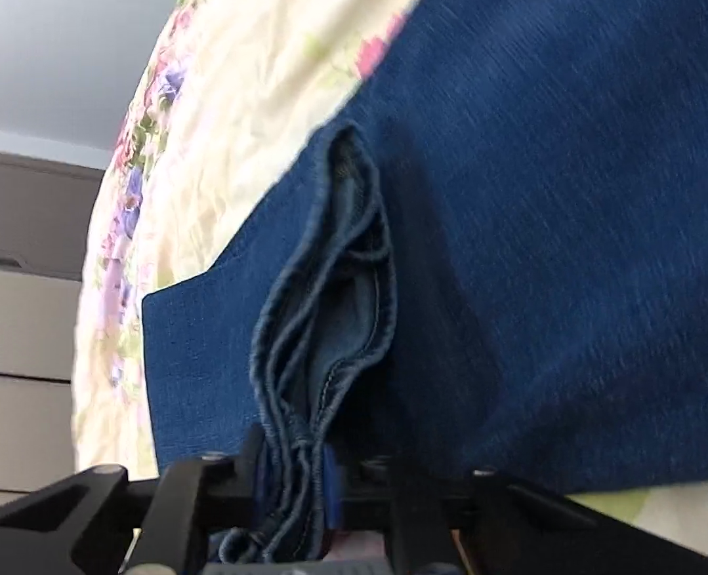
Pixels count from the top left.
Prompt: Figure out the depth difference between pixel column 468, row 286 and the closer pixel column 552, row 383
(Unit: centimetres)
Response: 3.0

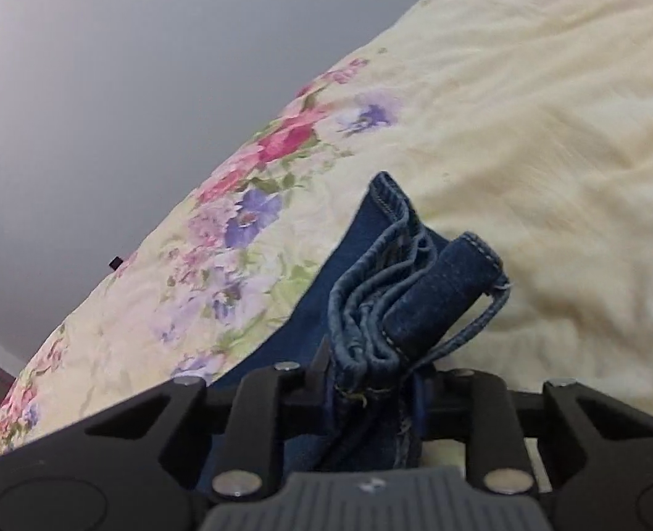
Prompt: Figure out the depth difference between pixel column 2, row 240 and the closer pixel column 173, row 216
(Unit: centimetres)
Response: 130.4

